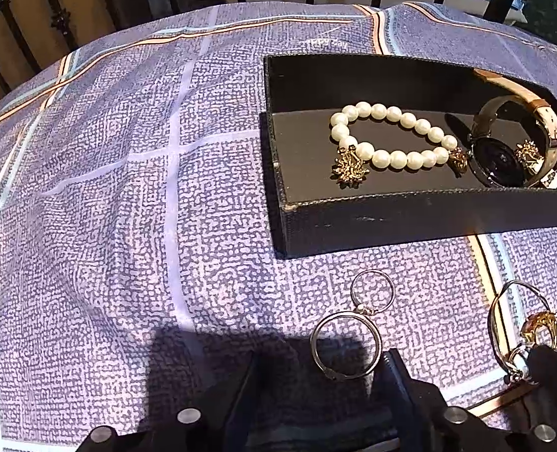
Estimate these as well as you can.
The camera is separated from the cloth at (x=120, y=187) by 15.6 cm.
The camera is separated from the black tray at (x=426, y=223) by 12.3 cm.
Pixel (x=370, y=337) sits 11.8 cm from the camera.
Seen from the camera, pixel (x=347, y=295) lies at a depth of 12.7 cm.
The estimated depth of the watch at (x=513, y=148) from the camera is 16.8 cm.
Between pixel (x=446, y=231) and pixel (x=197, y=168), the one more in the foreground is pixel (x=446, y=231).
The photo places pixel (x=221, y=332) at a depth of 12.0 cm.
